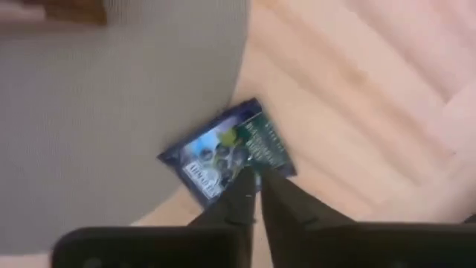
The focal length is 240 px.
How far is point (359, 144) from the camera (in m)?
0.163
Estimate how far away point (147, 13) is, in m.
0.131
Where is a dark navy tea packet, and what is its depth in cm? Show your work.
Pixel: (236, 142)
Endpoints: (184, 183), (276, 134)
Span in the image = √((276 − 184)² + (183 − 134)²) = 104 px
Real span ≈ 7.2 cm
Distance from the camera = focal length × real span / span in the image = 240 × 7.2 / 104 = 16.6 cm
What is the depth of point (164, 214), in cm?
18.2
